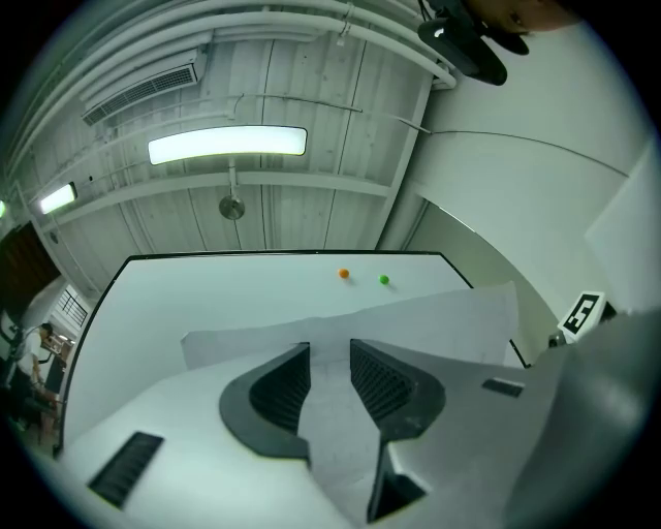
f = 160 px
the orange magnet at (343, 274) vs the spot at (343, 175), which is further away the spot at (343, 175)
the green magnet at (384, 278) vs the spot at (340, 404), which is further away the green magnet at (384, 278)
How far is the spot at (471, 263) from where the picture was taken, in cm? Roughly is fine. 108 cm
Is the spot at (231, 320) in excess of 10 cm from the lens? yes
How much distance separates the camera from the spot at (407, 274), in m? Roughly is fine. 0.48 m
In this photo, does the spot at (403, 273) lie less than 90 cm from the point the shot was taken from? yes
